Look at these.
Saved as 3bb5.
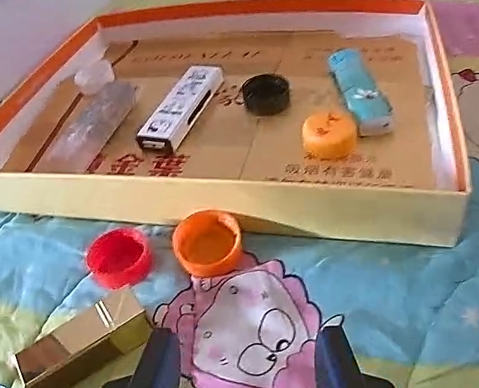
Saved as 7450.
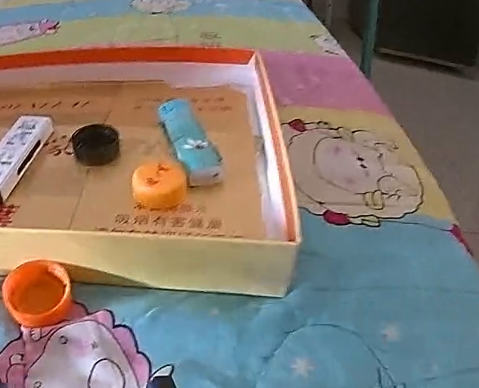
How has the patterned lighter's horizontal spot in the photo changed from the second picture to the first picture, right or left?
right

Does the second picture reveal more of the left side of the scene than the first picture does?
no

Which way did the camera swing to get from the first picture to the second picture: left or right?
right

